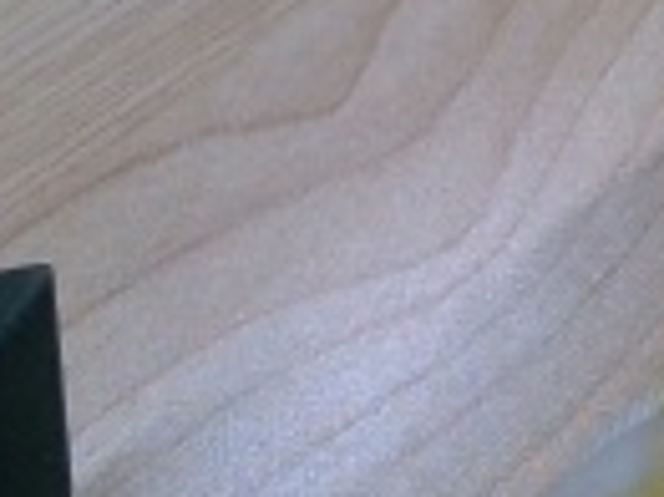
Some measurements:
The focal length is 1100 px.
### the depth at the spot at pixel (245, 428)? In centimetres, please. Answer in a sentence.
The distance from the camera to the spot at pixel (245, 428) is 12.5 centimeters.

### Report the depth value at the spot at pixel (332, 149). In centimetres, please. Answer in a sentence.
In camera coordinates, the spot at pixel (332, 149) has a depth of 14.4 centimeters.

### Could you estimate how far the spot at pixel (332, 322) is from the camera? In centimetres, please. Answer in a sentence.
The distance from the camera to the spot at pixel (332, 322) comes out to 13.2 centimeters.

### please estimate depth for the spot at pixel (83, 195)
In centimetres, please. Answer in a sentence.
The range from the camera to the spot at pixel (83, 195) is 13.8 centimeters.

